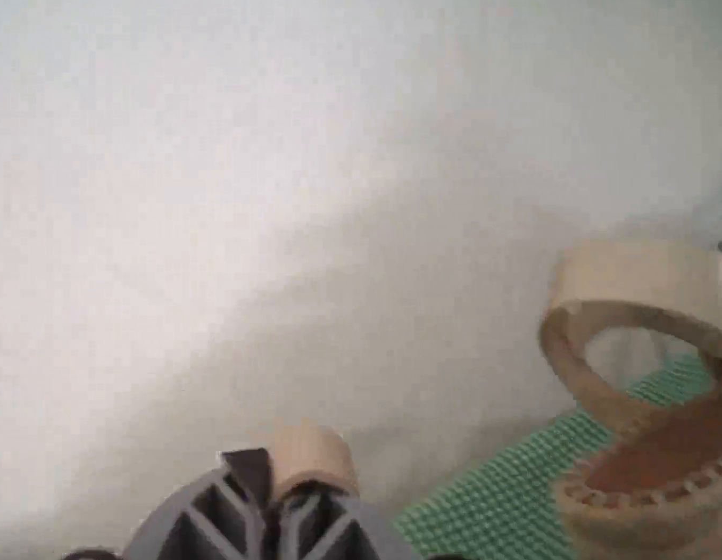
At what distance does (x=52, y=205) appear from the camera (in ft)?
1.03

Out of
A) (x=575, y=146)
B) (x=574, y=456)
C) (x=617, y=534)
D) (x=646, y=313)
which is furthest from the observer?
(x=575, y=146)

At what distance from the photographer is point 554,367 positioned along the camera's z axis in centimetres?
21.9

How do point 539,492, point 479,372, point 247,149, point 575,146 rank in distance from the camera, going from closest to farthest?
1. point 539,492
2. point 247,149
3. point 479,372
4. point 575,146

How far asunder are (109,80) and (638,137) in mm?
437

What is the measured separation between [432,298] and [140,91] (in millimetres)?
255

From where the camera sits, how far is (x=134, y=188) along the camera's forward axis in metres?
0.33

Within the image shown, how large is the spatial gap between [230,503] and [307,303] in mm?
269

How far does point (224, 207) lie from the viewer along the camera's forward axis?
13.80 inches

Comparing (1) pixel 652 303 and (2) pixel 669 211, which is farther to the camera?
(2) pixel 669 211

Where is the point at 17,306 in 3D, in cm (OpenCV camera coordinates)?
(-22.0, 1.4, 30.0)

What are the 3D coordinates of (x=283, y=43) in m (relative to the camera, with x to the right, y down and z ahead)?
(-0.053, -0.173, 0.375)

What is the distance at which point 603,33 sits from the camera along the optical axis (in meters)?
0.47

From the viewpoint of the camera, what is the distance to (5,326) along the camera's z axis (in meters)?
0.30

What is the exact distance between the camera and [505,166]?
1.390 feet

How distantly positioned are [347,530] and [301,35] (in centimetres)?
36.8

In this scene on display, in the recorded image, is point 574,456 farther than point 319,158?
No

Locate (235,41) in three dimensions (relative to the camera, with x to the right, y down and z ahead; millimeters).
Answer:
(-86, -172, 364)

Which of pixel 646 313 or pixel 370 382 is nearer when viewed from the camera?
pixel 646 313

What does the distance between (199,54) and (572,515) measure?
35.2 cm

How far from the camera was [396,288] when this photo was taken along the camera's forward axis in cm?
38.5

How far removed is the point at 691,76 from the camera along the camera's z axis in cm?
50.7

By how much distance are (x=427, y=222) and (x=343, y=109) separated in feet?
0.34
